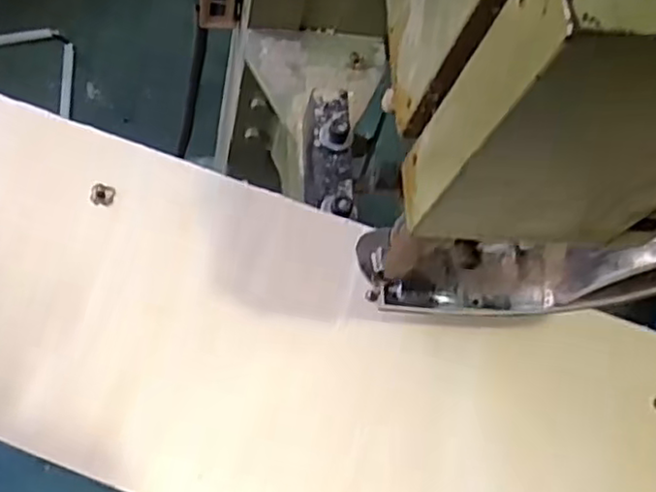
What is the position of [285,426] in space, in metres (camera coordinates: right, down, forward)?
(-0.028, 0.113, 0.417)

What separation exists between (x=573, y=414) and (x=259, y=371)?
209mm

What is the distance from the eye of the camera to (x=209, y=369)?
0.42 metres

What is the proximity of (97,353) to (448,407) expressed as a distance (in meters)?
0.23

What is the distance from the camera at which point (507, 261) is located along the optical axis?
1.435 ft

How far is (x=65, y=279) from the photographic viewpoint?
1.362 ft

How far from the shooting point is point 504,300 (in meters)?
0.43

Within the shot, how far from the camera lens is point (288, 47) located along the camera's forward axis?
0.74 m

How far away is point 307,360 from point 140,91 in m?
1.39

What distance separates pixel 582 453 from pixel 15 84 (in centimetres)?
160.0

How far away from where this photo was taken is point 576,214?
0.856ft

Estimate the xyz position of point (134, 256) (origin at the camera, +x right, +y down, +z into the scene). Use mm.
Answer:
(-133, 7, 436)

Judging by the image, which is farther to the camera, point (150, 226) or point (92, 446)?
point (150, 226)

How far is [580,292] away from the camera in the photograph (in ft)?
1.31

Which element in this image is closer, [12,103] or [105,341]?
[105,341]

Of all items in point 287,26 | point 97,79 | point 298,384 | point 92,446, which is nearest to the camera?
point 92,446

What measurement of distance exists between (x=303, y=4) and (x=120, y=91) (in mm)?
1063

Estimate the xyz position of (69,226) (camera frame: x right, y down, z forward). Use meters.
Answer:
(-0.178, -0.014, 0.431)

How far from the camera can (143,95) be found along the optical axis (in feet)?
5.41

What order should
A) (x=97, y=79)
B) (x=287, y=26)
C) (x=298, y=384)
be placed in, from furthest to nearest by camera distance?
(x=97, y=79) > (x=287, y=26) > (x=298, y=384)

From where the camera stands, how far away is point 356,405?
42.4cm

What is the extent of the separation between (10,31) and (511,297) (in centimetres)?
166.1

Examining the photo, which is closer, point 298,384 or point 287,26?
point 298,384
